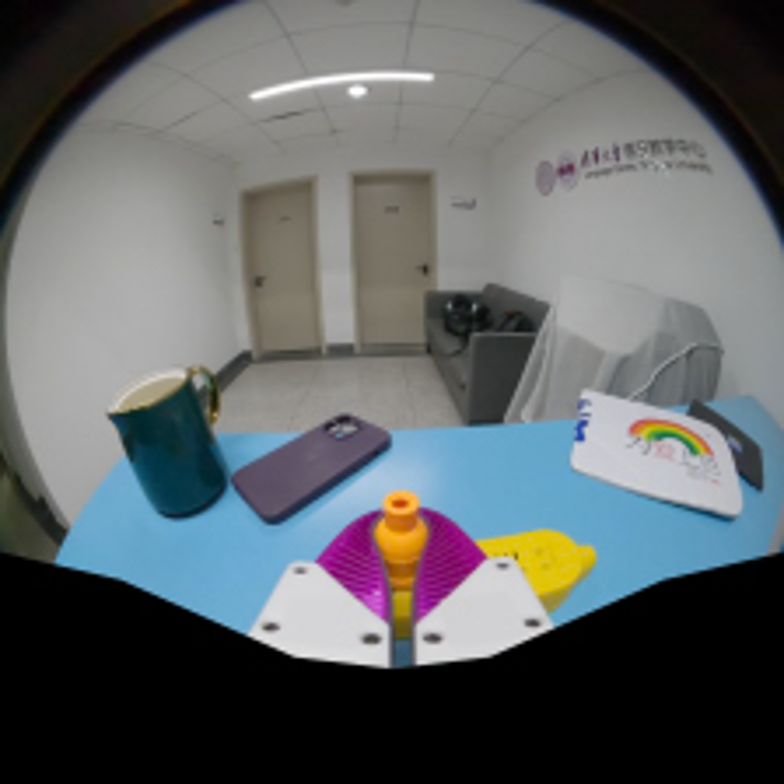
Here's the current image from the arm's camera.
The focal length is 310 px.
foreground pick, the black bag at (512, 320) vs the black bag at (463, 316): the black bag at (512, 320)
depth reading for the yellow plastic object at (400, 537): 125 millimeters
